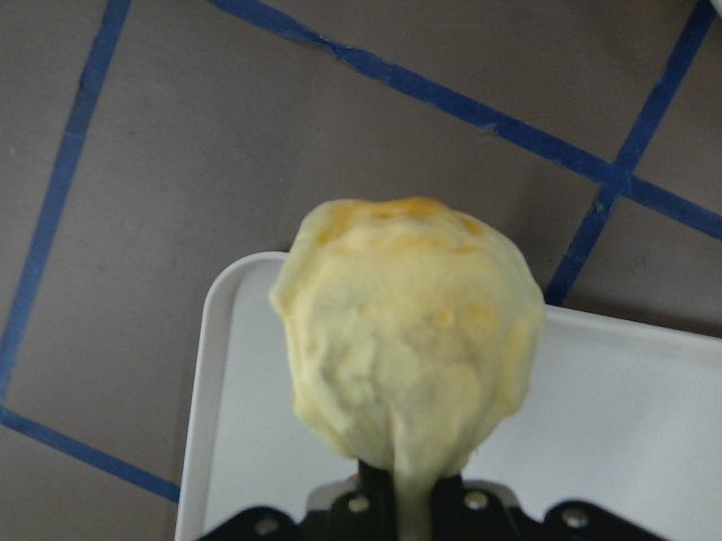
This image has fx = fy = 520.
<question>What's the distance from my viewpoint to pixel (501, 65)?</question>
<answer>about 9 in</answer>
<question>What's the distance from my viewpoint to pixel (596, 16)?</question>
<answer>about 9 in</answer>
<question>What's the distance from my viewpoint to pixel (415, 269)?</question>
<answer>about 6 in</answer>
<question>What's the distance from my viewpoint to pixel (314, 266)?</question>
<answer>about 6 in</answer>
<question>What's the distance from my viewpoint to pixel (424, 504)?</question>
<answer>about 5 in</answer>
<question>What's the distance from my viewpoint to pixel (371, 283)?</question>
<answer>about 6 in</answer>
